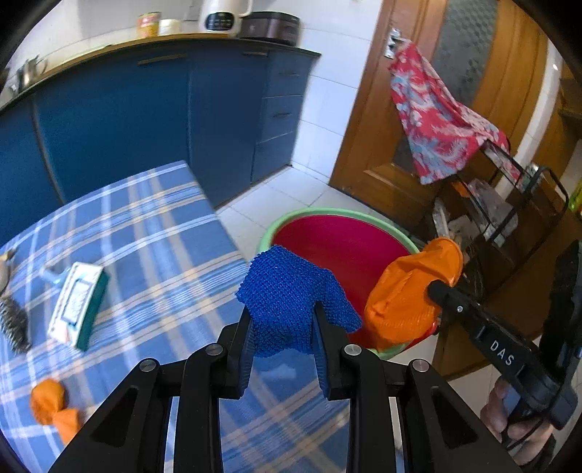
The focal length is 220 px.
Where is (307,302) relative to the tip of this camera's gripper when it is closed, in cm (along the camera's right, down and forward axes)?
(1.1, -0.8, -2.0)

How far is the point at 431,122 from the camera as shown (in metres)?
0.629

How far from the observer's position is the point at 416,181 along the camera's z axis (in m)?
1.014

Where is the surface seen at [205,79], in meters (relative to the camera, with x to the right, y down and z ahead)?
(-0.262, -0.554, 0.546)

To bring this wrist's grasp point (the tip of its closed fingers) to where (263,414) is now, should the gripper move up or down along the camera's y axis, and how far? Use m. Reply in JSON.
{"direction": "down", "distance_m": 0.096}

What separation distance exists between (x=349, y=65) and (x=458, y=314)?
4.038ft

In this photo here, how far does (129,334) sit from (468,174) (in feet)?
3.357

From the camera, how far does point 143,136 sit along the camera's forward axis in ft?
1.654

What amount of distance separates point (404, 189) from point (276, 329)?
1.233 meters

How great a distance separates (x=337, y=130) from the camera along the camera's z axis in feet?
3.690

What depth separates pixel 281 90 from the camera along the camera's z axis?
89.2 centimetres

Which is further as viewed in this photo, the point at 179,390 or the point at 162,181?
the point at 162,181

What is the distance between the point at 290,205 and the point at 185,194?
92.7 centimetres

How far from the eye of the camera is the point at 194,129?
65.2 centimetres

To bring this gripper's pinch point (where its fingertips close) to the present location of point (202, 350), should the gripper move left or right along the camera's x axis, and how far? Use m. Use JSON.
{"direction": "left", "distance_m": 0.030}

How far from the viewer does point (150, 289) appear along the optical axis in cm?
19.2

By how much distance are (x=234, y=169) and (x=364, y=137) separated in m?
0.698

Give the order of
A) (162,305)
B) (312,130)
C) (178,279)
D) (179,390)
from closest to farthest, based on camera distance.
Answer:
(179,390)
(162,305)
(178,279)
(312,130)

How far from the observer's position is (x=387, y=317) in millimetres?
182

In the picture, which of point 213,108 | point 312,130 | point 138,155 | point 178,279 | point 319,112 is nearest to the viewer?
point 178,279

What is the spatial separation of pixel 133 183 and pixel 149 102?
365 mm

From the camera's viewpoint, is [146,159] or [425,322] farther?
[146,159]

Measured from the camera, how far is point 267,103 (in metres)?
0.876

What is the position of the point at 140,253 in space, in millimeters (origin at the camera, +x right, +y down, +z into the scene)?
(-163, 6, 214)

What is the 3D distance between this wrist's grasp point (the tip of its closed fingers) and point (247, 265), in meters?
0.112

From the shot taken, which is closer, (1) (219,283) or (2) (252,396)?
(2) (252,396)

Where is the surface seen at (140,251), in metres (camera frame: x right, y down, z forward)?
(-0.164, 0.003, 0.216)
